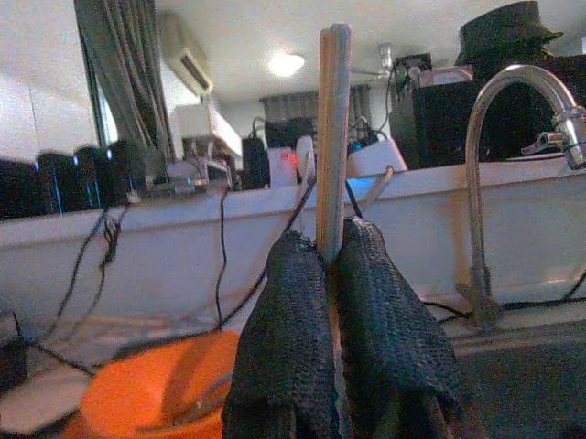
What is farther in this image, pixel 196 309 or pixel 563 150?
pixel 196 309

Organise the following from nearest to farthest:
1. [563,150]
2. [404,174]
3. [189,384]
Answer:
[563,150] → [189,384] → [404,174]

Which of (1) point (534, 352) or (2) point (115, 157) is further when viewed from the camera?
(2) point (115, 157)

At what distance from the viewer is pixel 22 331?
0.537 m

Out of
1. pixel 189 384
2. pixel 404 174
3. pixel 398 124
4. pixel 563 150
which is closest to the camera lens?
pixel 563 150

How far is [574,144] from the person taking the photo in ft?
1.024

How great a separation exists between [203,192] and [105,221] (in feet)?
0.483

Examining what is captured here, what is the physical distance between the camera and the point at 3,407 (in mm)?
454

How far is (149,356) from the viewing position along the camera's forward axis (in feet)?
1.389

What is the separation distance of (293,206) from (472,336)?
0.995 ft

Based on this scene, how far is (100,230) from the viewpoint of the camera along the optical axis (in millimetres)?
521

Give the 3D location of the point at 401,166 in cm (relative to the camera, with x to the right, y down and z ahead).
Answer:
(14.7, -7.7, 50.9)

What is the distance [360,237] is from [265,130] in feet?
1.729

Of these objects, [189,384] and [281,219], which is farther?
[281,219]

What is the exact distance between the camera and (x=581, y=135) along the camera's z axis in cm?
30.8

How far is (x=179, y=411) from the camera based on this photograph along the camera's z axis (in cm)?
39.4

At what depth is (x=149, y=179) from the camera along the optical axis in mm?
582

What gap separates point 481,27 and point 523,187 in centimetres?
32.5

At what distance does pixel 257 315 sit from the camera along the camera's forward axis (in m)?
0.069

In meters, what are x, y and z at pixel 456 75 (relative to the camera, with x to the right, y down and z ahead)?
(0.270, -0.247, 0.611)

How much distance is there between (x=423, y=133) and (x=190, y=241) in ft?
1.316

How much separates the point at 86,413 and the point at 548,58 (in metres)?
0.768

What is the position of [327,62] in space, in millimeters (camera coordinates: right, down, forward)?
(7, -36, 82)
